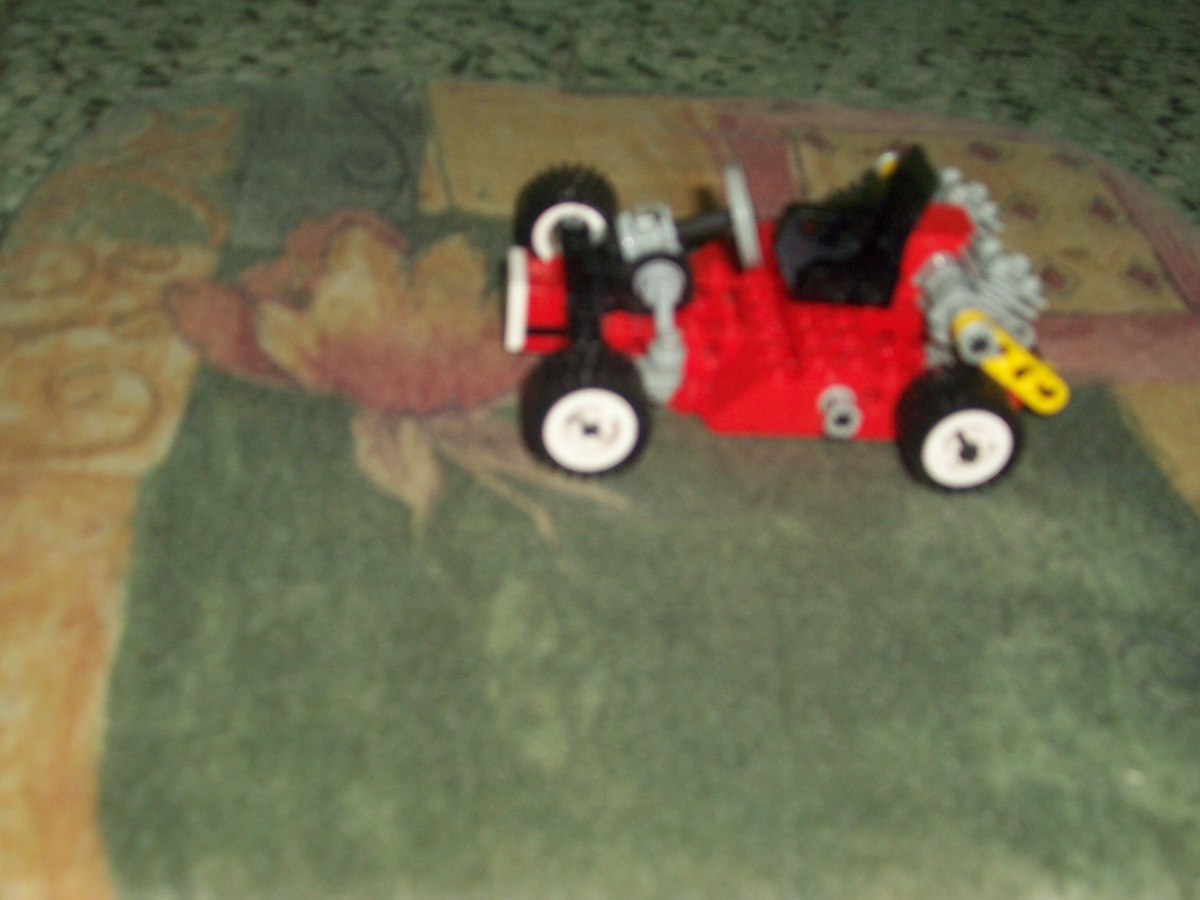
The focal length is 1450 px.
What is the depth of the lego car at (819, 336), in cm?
29.9
